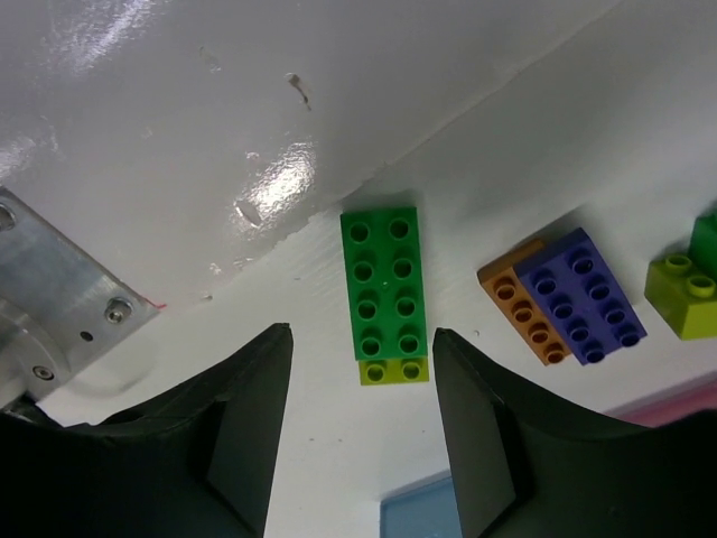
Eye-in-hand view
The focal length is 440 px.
Question: To shift a digital zoom from framing the purple brick at (568, 279) to framing the lime brick at (680, 291), which horizontal direction must the view pan in the image, right or left?
A. left
B. right
Answer: B. right

Question: If a robot used the lime brick at (680, 291)'s position as its estimate of where the orange brick at (499, 280) is, which way would that estimate be off in the image, right or left?
A. left
B. right
Answer: B. right

Question: Should the camera swing right or left to carry the purple brick at (568, 279) away from the centre of the view?
A. right
B. left
Answer: B. left

